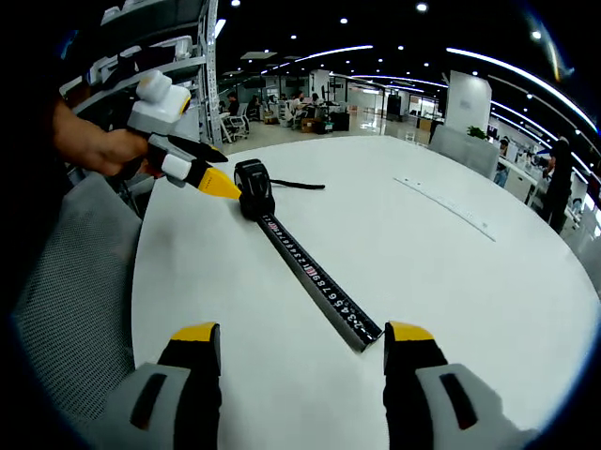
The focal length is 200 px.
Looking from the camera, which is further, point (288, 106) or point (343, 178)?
point (288, 106)

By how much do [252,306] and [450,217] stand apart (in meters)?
0.397

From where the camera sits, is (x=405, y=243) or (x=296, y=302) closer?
(x=296, y=302)

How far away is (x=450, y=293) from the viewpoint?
19.4cm

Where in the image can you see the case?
[254, 190]

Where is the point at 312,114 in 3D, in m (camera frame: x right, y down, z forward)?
(0.217, -2.893, 4.305)

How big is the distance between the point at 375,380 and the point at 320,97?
6.282 meters

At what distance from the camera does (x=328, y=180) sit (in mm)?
439

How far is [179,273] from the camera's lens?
224mm

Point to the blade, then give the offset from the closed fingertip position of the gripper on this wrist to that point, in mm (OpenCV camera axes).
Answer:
[315, 277], offset (8, -12, 85)

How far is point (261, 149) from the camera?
66.4cm

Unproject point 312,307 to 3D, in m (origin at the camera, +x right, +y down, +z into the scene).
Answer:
(0.009, 0.079, 0.195)

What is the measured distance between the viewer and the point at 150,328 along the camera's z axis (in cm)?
15.6

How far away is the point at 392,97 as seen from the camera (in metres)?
4.639

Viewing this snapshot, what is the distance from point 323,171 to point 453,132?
1109 millimetres

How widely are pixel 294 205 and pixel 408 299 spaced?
0.788ft

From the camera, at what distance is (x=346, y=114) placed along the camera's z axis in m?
4.200

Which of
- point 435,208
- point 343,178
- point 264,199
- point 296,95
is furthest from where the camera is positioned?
point 296,95

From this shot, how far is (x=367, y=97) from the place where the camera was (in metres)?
4.719
